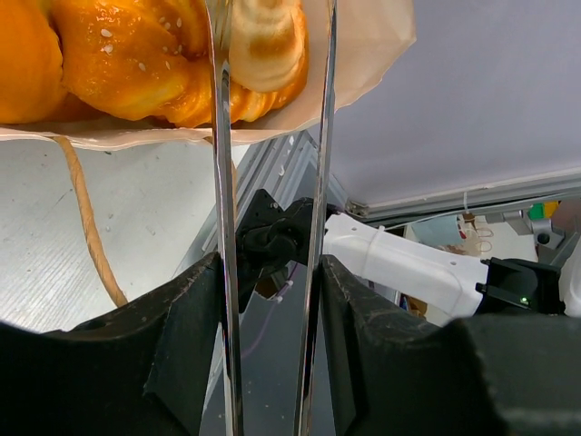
**Question:** Which side of the croissant located at (x=136, y=64) do I put my fingers on to slide it farther from the gripper, right or left, in the camera view? Format: JSON
**Answer:** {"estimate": "right"}

**Question:** Which way should the croissant located at (x=136, y=64) be pushed to move it toward the nearest side edge of the photo, right or left? Format: JSON
**Answer:** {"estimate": "left"}

